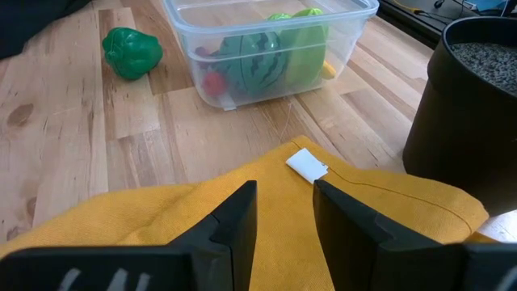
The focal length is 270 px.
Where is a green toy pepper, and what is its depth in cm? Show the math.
Pixel: (133, 52)
Opposite edges: (122, 77), (138, 32)
Span in the image = sqrt((138 - 122)**2 + (77 - 32)**2) = 48 px
Real span ~ 4.6 cm
Depth = focal length * real span / span in the image = 270 * 4.6 / 48 = 25.9 cm
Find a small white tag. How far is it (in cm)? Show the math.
Pixel: (311, 169)
Opposite edges: (294, 154), (320, 176)
Span in the image = sqrt((320 - 294)**2 + (176 - 154)**2) = 34 px
Real span ~ 2.5 cm
Depth = focal length * real span / span in the image = 270 * 2.5 / 34 = 19.9 cm
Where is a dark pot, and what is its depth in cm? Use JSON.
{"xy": [460, 150], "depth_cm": 15.5}
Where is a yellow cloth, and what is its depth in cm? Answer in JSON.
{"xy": [140, 217], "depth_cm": 15.1}
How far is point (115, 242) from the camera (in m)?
0.143
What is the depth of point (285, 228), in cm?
16.8
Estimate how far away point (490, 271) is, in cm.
3.7
